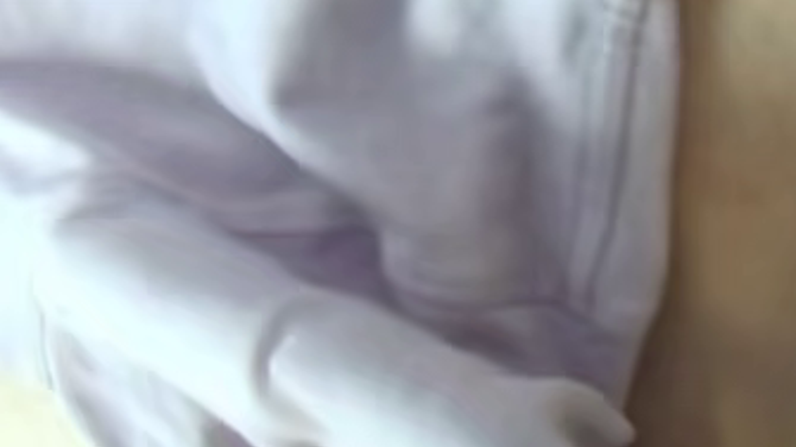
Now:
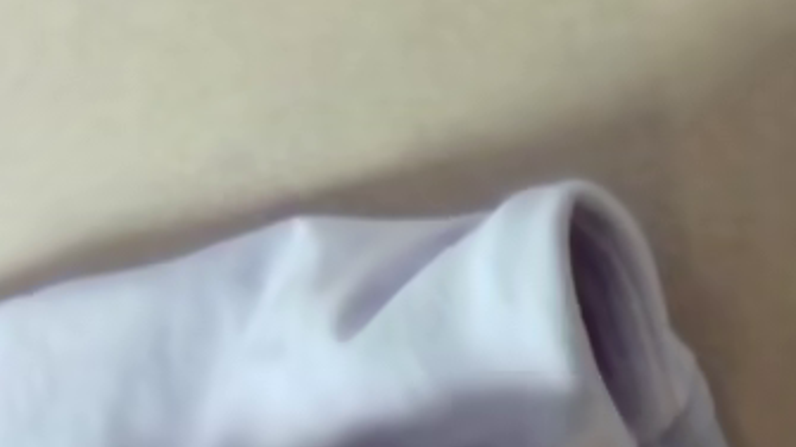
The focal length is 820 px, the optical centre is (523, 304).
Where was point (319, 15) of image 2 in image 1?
out of view
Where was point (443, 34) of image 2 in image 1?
out of view
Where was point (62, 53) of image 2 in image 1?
out of view
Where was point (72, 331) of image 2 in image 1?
out of view
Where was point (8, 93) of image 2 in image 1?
out of view
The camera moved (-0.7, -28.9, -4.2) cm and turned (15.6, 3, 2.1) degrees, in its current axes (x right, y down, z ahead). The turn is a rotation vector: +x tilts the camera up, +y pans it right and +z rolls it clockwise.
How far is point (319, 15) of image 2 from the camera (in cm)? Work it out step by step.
Same point in image 1: out of view, so can't triangulate
Estimated depth ≈ 16.0 cm
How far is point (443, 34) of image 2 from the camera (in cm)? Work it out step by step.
Same point in image 1: out of view, so can't triangulate
Estimated depth ≈ 15.4 cm
